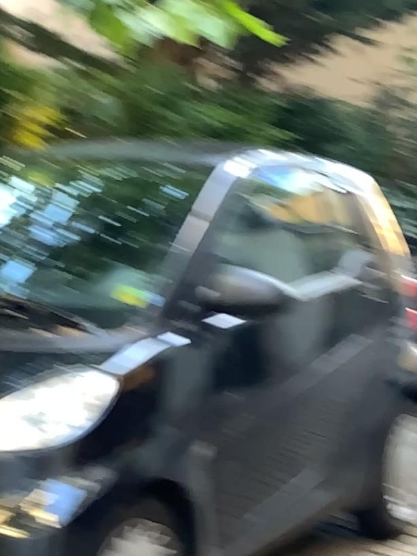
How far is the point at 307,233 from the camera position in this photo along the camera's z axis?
4200 millimetres

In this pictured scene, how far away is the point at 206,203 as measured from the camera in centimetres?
357

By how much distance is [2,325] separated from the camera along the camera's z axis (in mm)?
2951

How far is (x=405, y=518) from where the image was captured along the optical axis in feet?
14.6

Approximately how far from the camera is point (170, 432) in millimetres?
3201

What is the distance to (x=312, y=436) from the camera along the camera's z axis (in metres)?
3.98

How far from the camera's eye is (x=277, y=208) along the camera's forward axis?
422 centimetres

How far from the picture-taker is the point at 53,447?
2.69 meters

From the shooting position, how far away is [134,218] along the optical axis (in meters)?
4.59
